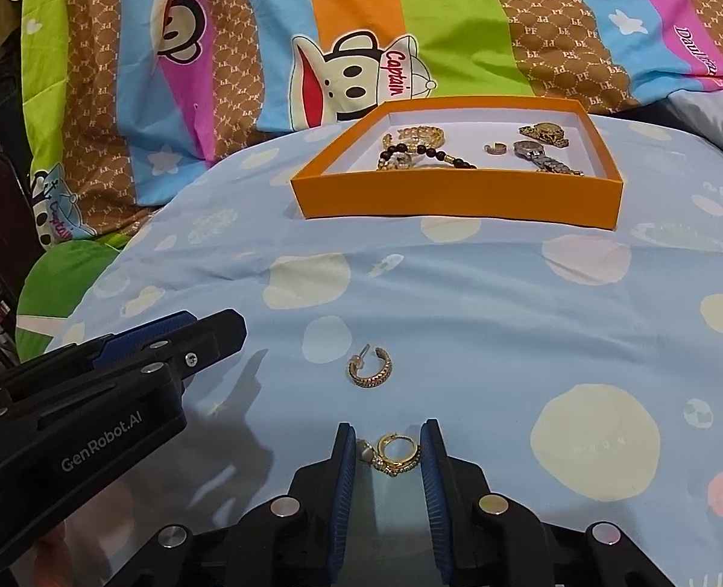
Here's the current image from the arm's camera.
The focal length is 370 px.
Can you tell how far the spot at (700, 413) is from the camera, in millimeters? 91 mm or so.
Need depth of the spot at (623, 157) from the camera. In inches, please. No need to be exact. It's 10 in away.
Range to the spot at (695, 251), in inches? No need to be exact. It's about 6 in away.
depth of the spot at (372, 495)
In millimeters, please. Close to 111 mm.
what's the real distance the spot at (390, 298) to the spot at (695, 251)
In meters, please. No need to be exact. Estimated: 0.18 m.
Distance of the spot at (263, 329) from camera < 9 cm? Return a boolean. false
